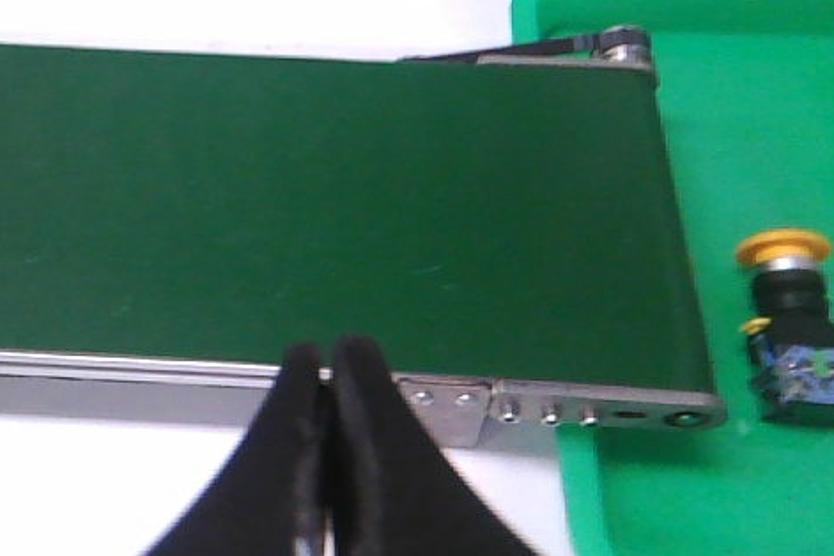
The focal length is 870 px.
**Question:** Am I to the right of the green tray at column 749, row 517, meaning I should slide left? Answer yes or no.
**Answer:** No

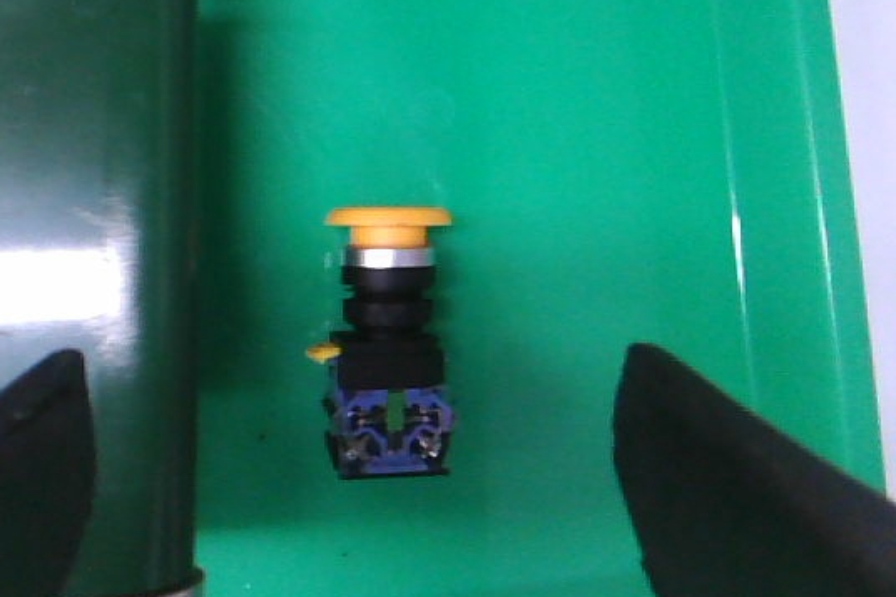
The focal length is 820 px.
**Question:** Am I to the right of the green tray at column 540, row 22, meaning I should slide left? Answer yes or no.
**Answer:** No

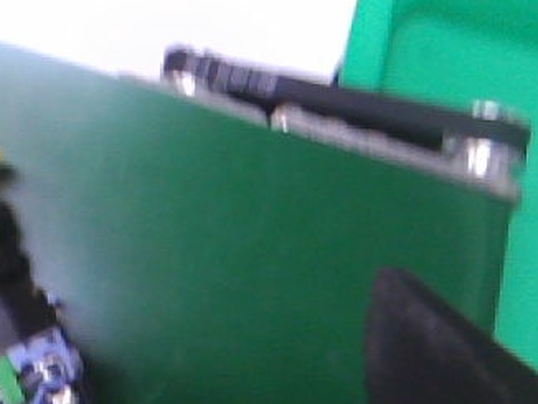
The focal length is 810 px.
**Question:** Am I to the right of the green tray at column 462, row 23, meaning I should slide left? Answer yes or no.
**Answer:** No

